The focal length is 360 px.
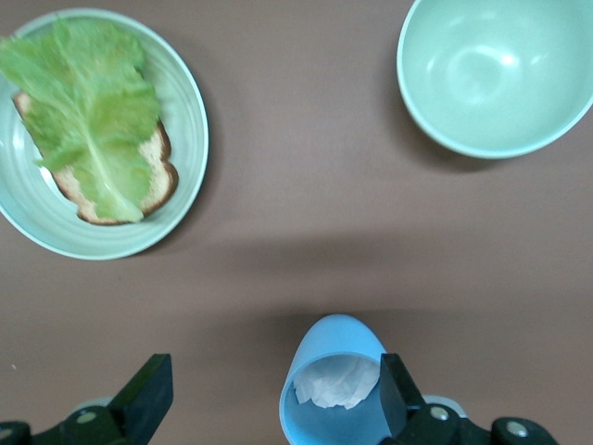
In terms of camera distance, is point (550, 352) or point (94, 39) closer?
point (94, 39)

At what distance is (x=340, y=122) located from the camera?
30.0 cm

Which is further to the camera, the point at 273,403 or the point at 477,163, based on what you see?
the point at 273,403

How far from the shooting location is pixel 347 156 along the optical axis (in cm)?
30.2

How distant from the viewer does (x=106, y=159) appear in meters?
0.278

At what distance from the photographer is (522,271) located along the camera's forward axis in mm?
300

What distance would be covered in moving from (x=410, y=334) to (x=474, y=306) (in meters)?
0.059

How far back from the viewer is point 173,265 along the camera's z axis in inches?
12.64

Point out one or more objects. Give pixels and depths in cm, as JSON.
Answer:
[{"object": "cup", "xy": [335, 384], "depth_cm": 27.2}]

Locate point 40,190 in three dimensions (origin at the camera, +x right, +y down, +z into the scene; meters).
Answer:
(-0.227, -0.032, 0.311)

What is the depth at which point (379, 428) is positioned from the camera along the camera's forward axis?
0.826 feet

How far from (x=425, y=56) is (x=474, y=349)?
0.246 meters

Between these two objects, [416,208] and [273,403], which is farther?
[273,403]

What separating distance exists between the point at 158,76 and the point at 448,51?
0.761ft

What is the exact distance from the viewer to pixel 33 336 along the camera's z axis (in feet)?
1.108

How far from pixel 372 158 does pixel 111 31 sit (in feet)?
0.760

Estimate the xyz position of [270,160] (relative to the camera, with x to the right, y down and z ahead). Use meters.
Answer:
(-0.025, -0.056, 0.307)

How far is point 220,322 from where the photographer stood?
323 millimetres
